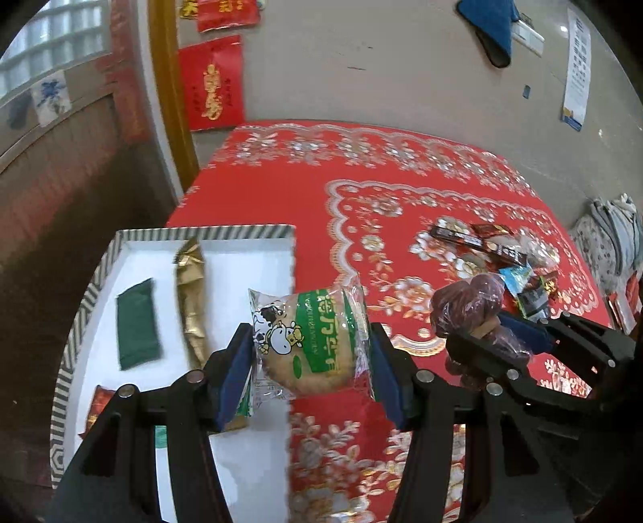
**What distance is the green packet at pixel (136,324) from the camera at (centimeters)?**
20 centimetres.

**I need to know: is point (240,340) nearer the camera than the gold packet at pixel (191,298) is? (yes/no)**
Yes.

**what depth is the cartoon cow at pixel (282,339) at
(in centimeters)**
10 centimetres.

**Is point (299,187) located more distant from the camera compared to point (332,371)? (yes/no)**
Yes.

